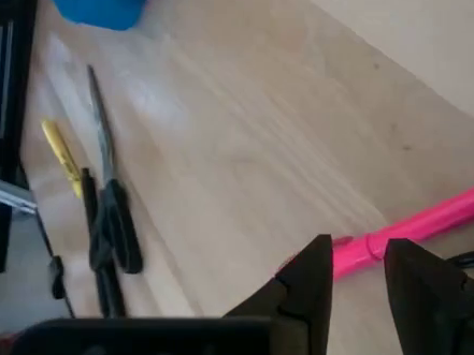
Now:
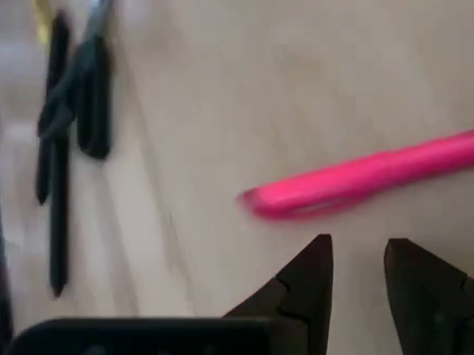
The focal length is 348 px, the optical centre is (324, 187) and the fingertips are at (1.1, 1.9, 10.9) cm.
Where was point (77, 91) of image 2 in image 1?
[109, 224]
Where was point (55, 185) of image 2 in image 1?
[113, 301]
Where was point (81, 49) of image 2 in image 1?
[104, 192]
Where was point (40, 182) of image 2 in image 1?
[102, 301]
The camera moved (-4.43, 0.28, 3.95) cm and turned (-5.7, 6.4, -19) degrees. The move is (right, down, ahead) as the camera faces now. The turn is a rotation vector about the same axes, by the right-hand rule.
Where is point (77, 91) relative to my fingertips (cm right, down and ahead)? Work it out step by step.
Same point in image 1: (109, 224)
Lens distortion: small
Corrected for the turn = (109, 224) rotated by (5.7, -6.4, 19) degrees = (56, 107)
Shift in x = 56 − 77 = -21 px
Pixels from centre = 56 − 324 = -268 px
Depth = (focal length × move right − pixels from centre × move ahead) / shift = (348 × (-4.43) − (-268) × 3.95) / (-21) = (-1541.64 − (-1058.6)) / (-21) = -483.04 / (-21) = 23.0 cm
Right of the camera ≈ -16.6 cm
Down from the camera ≈ -6.4 cm
From the fingertips = (right, down, depth) − fingertips = (-16.6, -6.4, 23.0) − (1.1, 1.9, 10.9) = (-17.7, -8.3, 12.1) cm
Would closing now pinch that exact spot? no
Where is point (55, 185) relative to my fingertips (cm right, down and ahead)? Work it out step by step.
Same point in image 1: (113, 301)
Lens distortion: small
Corrected for the turn = (113, 301) rotated by (5.7, -6.4, 19) degrees = (38, 187)
Shift in x = 38 − 55 = -17 px
Pixels from centre = 38 − 324 = -286 px
Depth = (focal length × move right − pixels from centre × move ahead) / shift = (348 × (-4.43) − (-286) × 3.95) / (-17) = (-1541.64 − (-1129.7)) / (-17) = -411.94 / (-17) = 24.2 cm
Right of the camera ≈ -19.0 cm
Down from the camera ≈ -0.1 cm
From the fingertips = (right, down, depth) − fingertips = (-19.0, -0.1, 24.2) − (1.1, 1.9, 10.9) = (-20.1, -2.0, 13.3) cm
Would closing now pinch that exact spot? no
